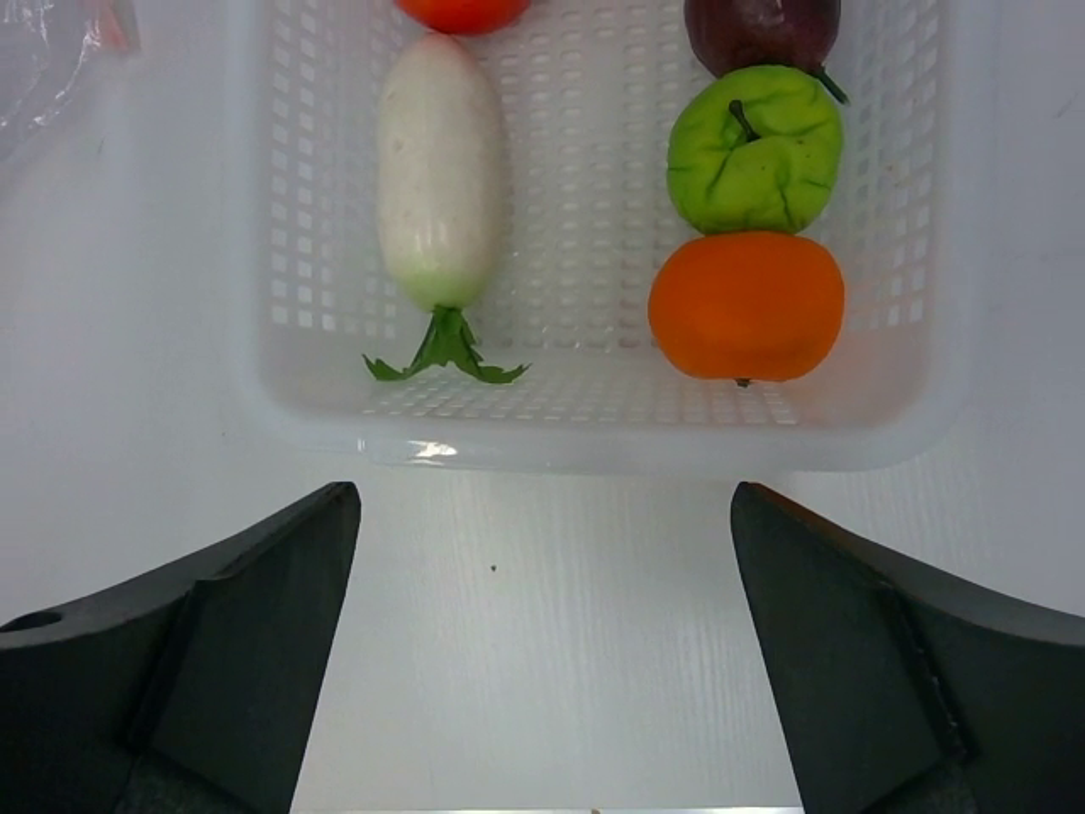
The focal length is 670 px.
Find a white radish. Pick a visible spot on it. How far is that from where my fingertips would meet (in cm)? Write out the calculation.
Where the fingertips would meet: at (541, 501), depth ≈ 14.9 cm
White radish: at (443, 190), depth ≈ 28.2 cm
Ahead = object depth − fingertip depth = 28.2 − 14.9 = 13.3 cm
Right of the fingertips ≈ -4.3 cm
Down from the fingertips ≈ -11.4 cm
Distance = √(ahead² + right² + down²) = √(13.3² + (-4.3)² + (-11.4)²) = 18.0 cm
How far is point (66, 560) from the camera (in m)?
0.393
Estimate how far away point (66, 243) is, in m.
0.390
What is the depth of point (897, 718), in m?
0.080
